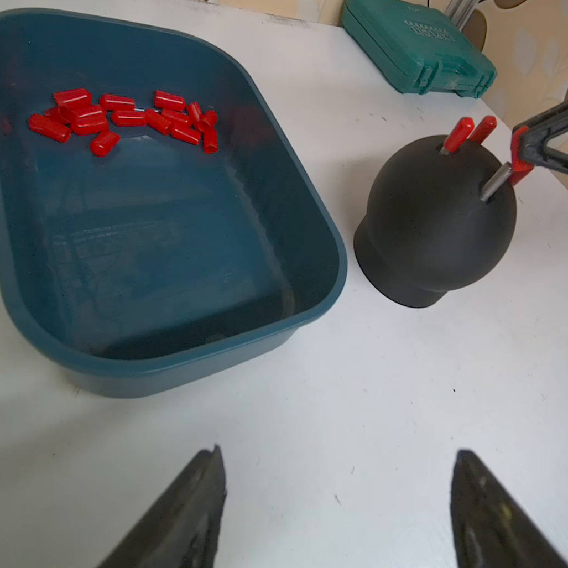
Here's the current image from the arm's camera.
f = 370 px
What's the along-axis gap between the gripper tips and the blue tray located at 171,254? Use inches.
~6.5 inches
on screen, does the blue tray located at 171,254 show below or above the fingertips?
Above
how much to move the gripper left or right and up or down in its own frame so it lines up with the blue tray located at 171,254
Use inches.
Left by 4.5 inches; down by 0.9 inches
